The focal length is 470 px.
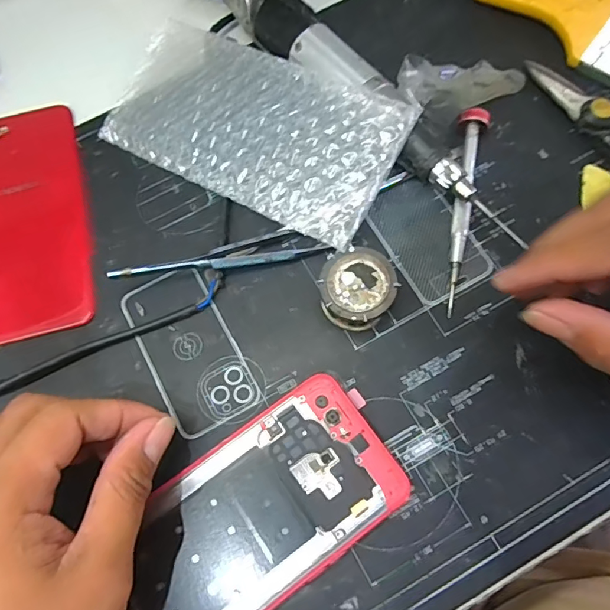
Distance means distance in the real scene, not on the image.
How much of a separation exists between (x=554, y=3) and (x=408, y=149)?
0.450 feet

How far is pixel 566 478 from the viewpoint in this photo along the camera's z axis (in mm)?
226

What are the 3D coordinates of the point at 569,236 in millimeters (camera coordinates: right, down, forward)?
(105, -27, 187)

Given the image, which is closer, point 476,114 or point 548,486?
point 548,486

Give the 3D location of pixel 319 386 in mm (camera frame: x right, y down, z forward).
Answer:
(7, 41, 239)

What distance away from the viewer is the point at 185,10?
32.9 cm

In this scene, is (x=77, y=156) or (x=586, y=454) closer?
(x=586, y=454)

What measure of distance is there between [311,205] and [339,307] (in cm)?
5.7

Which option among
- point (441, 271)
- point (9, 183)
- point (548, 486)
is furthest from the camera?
point (9, 183)

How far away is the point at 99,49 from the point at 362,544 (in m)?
0.357

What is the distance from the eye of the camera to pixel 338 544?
0.217m

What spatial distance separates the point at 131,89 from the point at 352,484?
267 millimetres

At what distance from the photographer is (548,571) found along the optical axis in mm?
395

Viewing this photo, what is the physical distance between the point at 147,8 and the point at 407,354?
0.985ft

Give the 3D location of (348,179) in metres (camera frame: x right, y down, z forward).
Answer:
(0.022, -0.065, 0.247)

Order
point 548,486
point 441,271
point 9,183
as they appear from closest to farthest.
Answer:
point 548,486
point 441,271
point 9,183

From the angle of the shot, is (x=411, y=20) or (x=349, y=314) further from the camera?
(x=411, y=20)

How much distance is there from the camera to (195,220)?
281 mm

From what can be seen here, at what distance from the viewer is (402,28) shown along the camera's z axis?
1.033ft

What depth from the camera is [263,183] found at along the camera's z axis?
26.0 cm

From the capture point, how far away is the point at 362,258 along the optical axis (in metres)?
0.243

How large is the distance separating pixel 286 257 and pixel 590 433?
178 millimetres

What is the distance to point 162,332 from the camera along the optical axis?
0.850 feet
